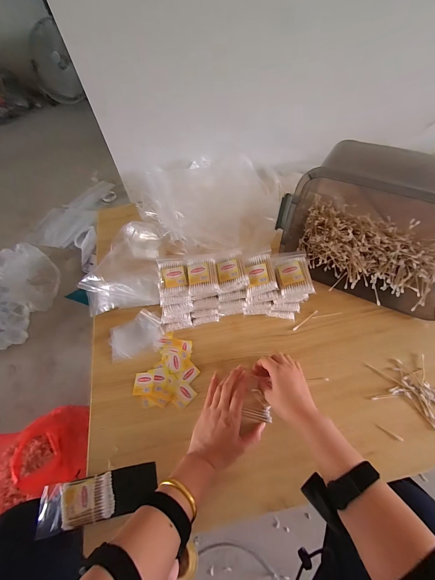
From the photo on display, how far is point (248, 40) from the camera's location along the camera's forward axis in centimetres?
66.3

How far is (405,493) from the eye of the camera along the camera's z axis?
1.261ft

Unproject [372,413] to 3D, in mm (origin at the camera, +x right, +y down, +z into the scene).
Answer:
(281, 223, 447)

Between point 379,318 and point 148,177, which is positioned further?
point 148,177

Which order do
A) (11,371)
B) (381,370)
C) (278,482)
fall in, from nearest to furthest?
1. (278,482)
2. (381,370)
3. (11,371)

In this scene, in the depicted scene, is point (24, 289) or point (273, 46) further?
point (24, 289)

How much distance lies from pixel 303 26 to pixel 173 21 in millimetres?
331

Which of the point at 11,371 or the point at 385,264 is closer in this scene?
the point at 385,264

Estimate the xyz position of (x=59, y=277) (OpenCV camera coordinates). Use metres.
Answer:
(-0.833, -0.068, 1.307)

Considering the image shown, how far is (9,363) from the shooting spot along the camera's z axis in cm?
106.7

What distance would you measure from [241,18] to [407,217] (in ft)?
2.193

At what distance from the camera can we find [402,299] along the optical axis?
1.769 feet

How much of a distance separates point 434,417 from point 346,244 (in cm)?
37.3

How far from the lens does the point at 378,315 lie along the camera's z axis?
536 millimetres

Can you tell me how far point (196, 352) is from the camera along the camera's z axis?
52.2 cm

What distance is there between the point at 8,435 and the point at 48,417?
15.9cm

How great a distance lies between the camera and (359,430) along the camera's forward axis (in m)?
0.432

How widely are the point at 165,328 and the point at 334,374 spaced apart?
0.357m

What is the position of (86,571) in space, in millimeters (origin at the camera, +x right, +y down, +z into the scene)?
(-131, 280, 246)

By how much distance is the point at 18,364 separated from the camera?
3.559 ft

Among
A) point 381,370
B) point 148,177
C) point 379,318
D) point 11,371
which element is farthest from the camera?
point 11,371

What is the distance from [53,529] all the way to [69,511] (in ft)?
0.104

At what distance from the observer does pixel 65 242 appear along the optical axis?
140.1cm
